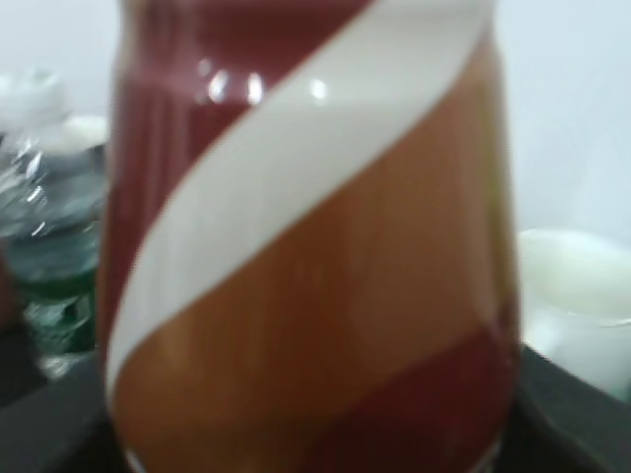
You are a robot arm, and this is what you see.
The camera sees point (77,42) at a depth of 50.0 cm.
